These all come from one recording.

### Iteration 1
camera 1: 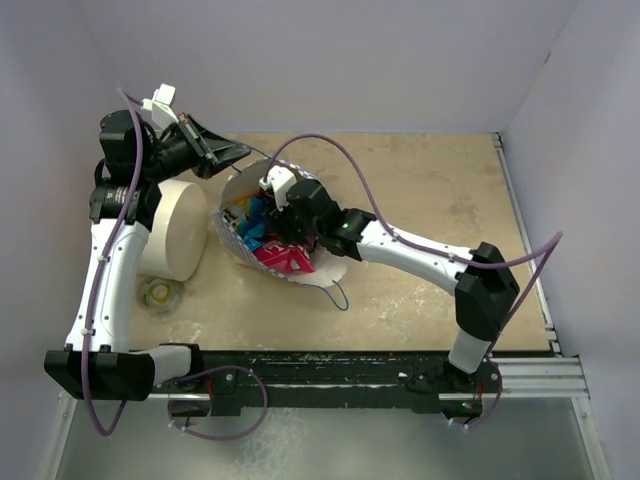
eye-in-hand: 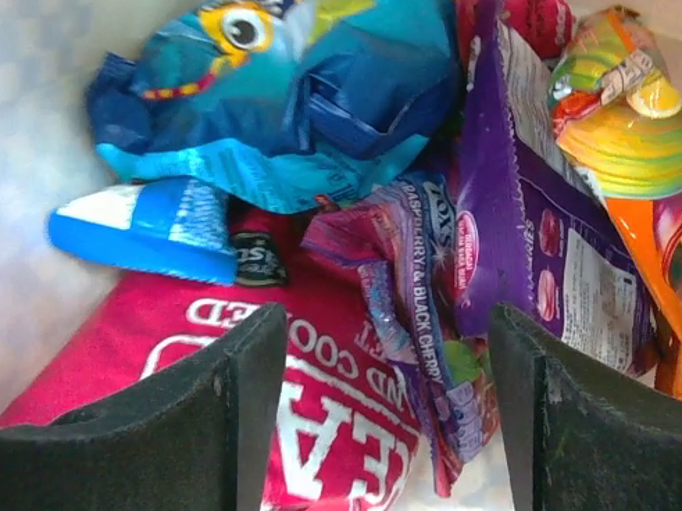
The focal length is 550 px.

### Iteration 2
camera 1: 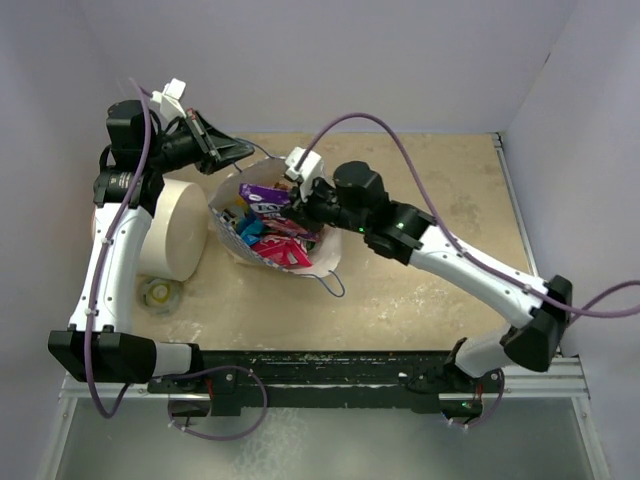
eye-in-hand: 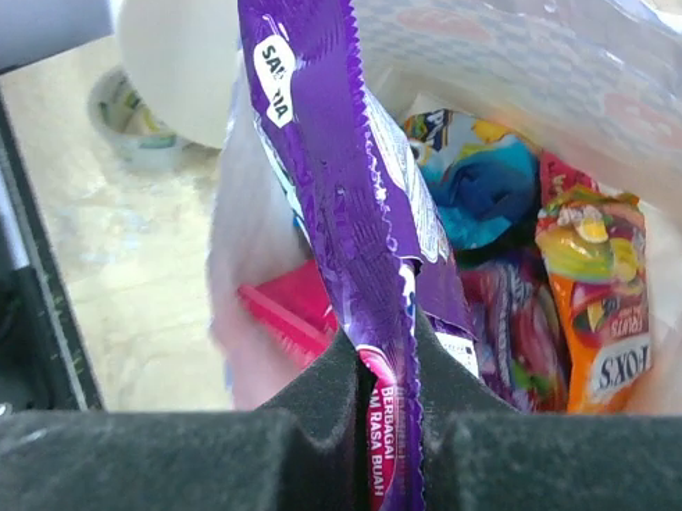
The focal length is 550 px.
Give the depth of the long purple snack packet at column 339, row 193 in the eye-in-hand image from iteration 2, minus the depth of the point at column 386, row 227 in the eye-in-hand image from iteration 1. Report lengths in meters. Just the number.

-0.088

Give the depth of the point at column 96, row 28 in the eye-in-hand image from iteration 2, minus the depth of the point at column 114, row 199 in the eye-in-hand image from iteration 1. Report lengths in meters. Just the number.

0.422

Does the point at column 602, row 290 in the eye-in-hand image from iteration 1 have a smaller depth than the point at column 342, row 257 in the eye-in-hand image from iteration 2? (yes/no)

no

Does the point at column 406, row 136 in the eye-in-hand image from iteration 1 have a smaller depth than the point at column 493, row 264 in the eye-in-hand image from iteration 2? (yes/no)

yes

